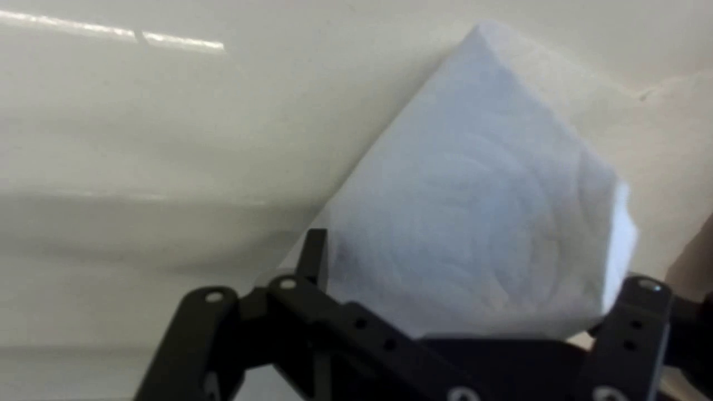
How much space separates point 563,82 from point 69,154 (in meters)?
0.191

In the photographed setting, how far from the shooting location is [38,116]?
0.135 meters

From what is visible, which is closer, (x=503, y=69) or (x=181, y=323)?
(x=181, y=323)

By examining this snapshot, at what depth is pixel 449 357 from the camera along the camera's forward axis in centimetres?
8.7

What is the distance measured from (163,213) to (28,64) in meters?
0.063

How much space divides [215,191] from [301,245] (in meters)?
0.042

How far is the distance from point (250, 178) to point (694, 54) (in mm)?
196

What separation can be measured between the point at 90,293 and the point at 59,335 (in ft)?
0.084

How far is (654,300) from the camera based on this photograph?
107 mm

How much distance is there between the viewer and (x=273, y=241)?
0.175 metres

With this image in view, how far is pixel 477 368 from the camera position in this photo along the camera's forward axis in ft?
0.280

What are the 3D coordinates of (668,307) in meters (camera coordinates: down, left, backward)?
(0.027, -0.078, -0.103)

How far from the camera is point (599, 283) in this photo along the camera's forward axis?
0.125 metres

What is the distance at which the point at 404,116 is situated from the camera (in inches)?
6.12

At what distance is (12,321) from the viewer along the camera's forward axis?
0.167 metres

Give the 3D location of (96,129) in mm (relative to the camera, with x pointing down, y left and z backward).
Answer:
(-25, 90, -141)

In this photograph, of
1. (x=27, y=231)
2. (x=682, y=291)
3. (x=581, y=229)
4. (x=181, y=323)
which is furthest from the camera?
(x=682, y=291)

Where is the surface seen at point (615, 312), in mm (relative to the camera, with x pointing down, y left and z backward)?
(26, -59, -95)

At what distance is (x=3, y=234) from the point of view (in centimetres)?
15.0

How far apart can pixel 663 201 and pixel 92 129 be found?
261 millimetres

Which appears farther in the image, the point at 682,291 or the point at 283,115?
the point at 682,291

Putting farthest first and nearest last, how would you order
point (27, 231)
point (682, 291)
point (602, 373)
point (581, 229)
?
point (682, 291) → point (27, 231) → point (581, 229) → point (602, 373)
